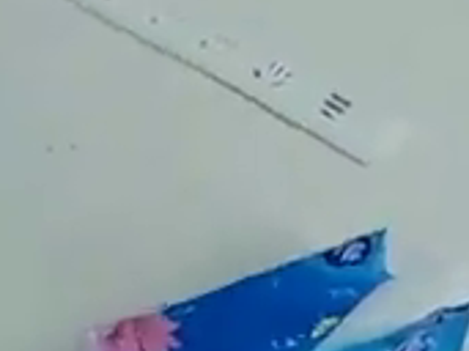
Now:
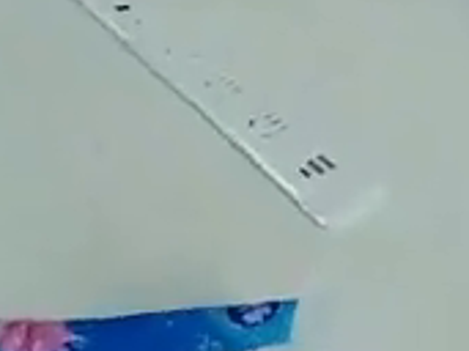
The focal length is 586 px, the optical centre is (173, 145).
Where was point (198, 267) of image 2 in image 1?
[264, 225]
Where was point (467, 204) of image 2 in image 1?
out of view
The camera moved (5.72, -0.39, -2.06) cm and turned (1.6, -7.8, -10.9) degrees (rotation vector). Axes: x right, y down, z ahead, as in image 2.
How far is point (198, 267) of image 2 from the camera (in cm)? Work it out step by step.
Match in image 1: (264, 225)
Lens distortion: small
With the camera's turn undone = (264, 225) rotated by (-1.6, 7.8, 10.9) degrees = (329, 268)
Shift in x = 329 - 198 = 131 px
Pixels from centre = 329 - 173 = 156 px
Depth = (focal length * move right - pixels from centre * move ahead) / shift = (586 * 5.72 - 156 * (-2.06)) / 131 = (3351.92 - (-321.36)) / 131 = 3673.28 / 131 = 28.0 cm
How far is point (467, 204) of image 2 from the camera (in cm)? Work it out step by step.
Match in image 1: out of view, so can't triangulate
Depth by eye ~ 35.1 cm
